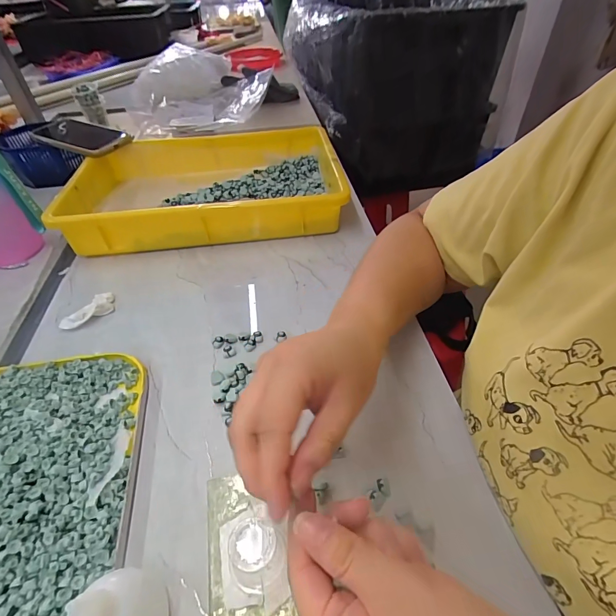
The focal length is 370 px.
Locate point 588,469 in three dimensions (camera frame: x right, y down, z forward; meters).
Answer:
(0.164, 0.094, 0.215)

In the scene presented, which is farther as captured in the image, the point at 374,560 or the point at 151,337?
the point at 151,337

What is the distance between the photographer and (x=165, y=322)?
0.40m

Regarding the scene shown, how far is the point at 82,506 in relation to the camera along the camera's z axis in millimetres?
254

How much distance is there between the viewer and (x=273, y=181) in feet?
1.97

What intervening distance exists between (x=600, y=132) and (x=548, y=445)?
0.19m

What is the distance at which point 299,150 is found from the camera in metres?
0.62

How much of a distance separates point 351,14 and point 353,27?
0.105 ft

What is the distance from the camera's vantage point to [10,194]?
1.456ft

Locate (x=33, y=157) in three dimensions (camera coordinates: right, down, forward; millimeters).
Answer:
(-462, -254, 620)

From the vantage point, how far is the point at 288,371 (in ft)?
0.63

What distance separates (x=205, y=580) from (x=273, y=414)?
135 millimetres

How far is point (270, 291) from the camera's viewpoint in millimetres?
425

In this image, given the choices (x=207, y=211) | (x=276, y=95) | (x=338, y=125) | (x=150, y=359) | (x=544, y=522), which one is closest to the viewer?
(x=544, y=522)

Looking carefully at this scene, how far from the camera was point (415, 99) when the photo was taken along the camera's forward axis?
3.038 ft

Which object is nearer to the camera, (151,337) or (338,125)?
(151,337)

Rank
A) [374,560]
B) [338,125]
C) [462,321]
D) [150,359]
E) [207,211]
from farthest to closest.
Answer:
[338,125] > [462,321] > [207,211] > [150,359] > [374,560]

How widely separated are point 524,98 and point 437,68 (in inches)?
66.01

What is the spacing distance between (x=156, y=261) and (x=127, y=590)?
0.38 m

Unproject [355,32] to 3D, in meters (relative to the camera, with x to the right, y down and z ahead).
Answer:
(0.103, -0.596, 0.797)

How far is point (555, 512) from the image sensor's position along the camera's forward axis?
8.62 inches

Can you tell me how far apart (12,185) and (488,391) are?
0.56 meters

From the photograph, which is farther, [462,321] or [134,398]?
[462,321]
